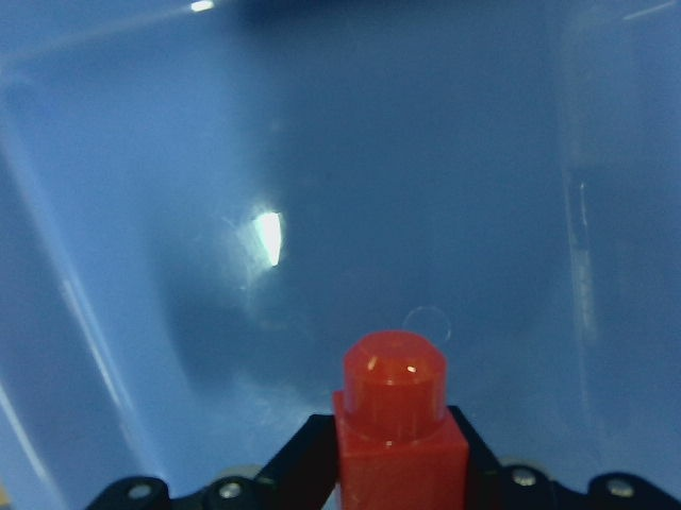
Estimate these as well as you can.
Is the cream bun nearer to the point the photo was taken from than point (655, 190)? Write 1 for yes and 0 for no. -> This image doesn't seem to have a cream bun in it.
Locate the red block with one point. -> (400, 425)
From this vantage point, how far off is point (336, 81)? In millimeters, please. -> 150 mm from the camera.
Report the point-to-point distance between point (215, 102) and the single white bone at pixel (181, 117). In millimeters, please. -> The camera can't see the single white bone from here.
